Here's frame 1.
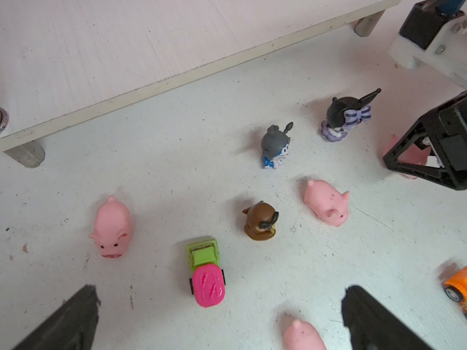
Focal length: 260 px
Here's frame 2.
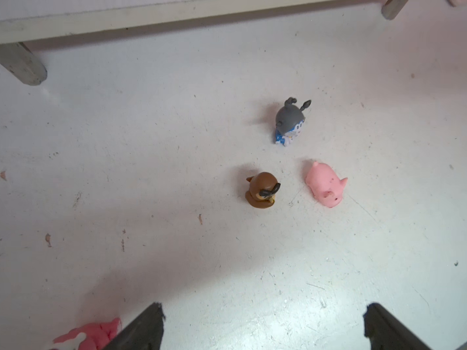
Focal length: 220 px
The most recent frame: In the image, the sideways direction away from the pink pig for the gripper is left.
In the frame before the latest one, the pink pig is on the left.
